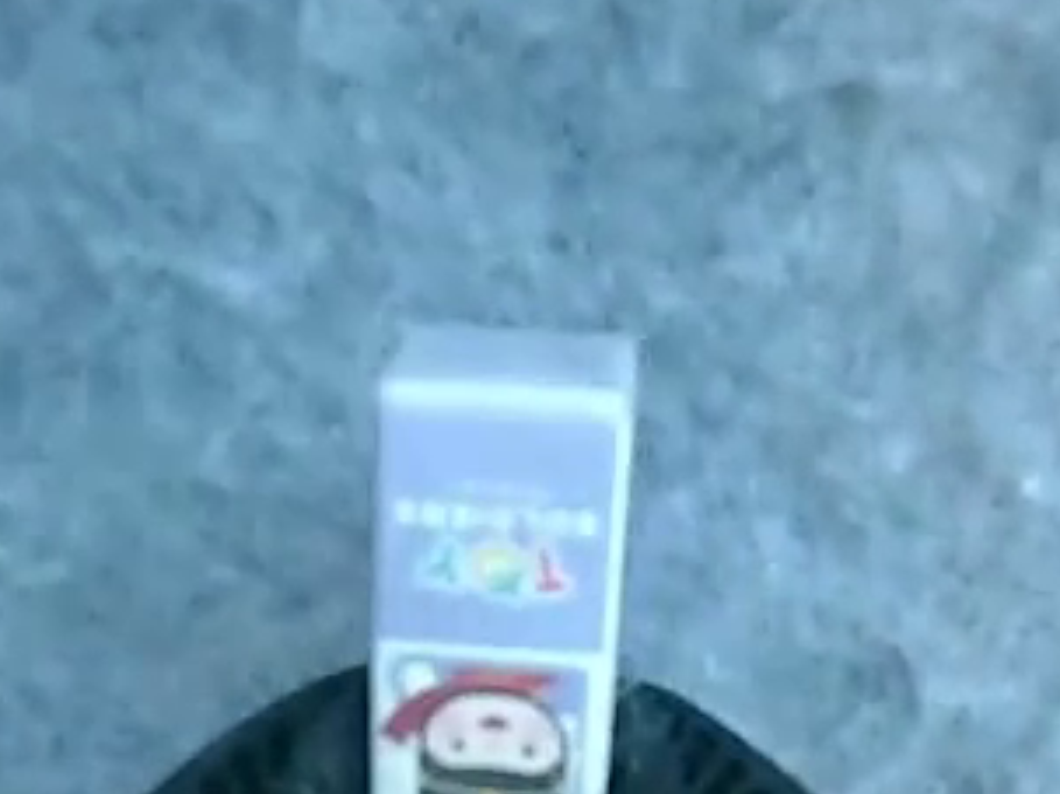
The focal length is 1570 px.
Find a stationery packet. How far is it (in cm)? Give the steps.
Position in the image: (505, 498)
Edge pixels: (373, 741), (611, 754)
Apparent size = sqrt((611 - 373)**2 + (754 - 741)**2) = 238 px
True size ~ 1.7 cm
Depth = focal length * true size / apparent size = 1570 * 1.7 / 238 = 11.2 cm
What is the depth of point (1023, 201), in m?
0.13
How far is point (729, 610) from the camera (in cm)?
14.2
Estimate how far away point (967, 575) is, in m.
0.14
